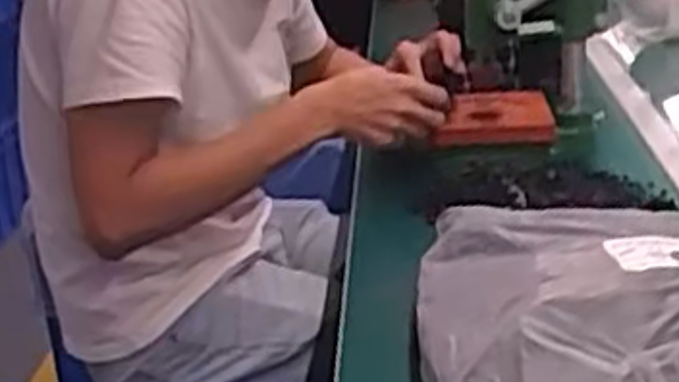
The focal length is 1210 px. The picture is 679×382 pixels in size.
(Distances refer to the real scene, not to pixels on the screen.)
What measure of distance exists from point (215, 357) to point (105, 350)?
129mm

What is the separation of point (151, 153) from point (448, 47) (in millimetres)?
381

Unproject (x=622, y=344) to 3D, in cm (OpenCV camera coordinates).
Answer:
(18.9, 10.3, 79.8)

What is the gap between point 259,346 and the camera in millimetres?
1359

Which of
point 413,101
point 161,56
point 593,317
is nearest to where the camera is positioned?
point 593,317

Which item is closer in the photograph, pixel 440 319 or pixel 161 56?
pixel 440 319

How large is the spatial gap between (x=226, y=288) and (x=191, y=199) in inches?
7.05

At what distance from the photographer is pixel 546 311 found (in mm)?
810

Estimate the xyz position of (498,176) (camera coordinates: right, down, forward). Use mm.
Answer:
(171, -16, 1301)

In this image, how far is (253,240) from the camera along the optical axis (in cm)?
146.1

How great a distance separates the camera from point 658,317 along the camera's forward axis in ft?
2.69

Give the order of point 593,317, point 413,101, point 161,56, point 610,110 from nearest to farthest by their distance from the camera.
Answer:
point 593,317
point 161,56
point 413,101
point 610,110

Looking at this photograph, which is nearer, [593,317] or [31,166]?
[593,317]

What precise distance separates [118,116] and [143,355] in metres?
0.31

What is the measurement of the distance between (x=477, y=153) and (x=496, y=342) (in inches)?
22.72

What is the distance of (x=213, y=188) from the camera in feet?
4.11

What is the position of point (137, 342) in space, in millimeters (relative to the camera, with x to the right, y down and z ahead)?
(-227, 172, 1389)

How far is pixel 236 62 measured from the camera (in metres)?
1.25

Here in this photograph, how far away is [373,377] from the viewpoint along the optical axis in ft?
3.00

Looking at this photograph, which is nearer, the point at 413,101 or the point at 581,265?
the point at 581,265

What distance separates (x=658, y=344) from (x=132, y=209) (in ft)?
1.99

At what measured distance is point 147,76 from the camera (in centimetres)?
115.0

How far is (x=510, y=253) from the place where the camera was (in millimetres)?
940
